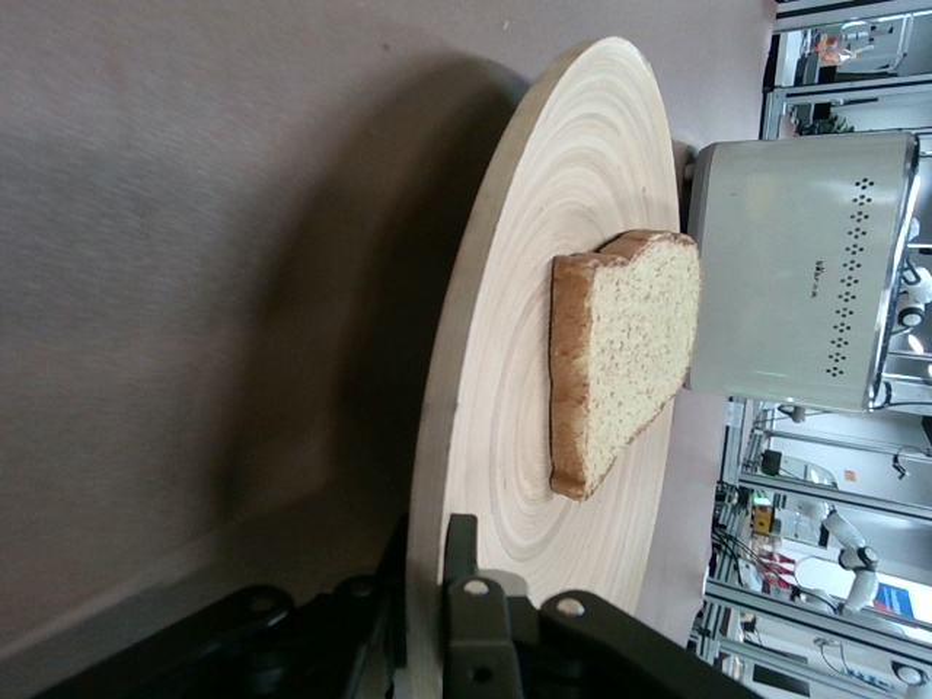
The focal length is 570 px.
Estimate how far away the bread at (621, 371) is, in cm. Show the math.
Physical size ~ 10.7 cm
Opposite edges: (619, 450), (627, 232)
Size in the image = sqrt((627 - 619)**2 + (450 - 232)**2) = 218 px
Depth = focal length * physical size / size in the image = 570 * 10.7 / 218 = 28.0 cm
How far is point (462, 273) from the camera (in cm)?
12.9
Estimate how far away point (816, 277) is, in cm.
49.0
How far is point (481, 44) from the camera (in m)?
0.200
